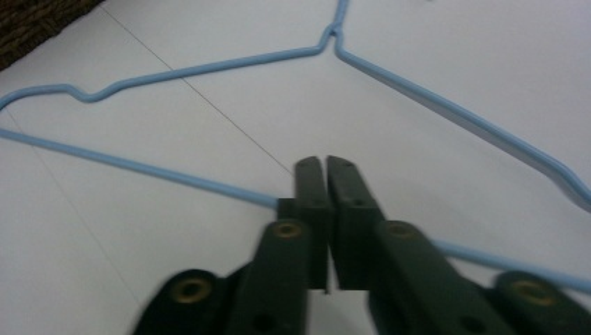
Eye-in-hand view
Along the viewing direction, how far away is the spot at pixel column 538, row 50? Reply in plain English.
16.7 centimeters or so.
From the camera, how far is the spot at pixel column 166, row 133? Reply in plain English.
About 17.2 centimeters from the camera.
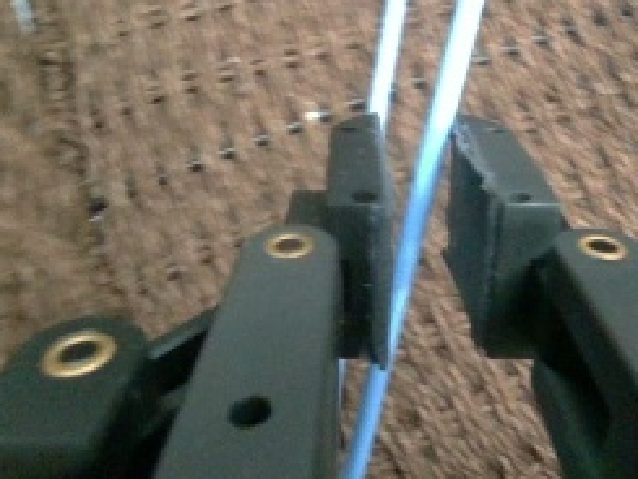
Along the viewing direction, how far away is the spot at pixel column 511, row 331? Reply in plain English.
8.7 centimeters or so.
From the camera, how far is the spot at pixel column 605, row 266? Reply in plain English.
About 7.1 centimeters from the camera.
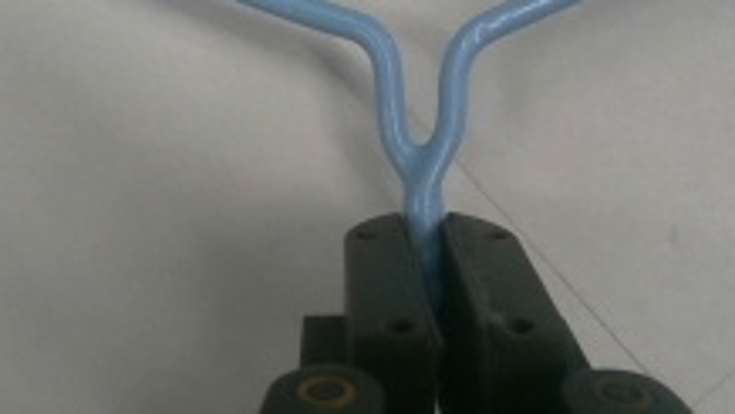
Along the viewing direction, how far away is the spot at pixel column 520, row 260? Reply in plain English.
8.8 centimeters or so.
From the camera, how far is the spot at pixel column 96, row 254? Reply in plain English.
About 12.3 centimeters from the camera.
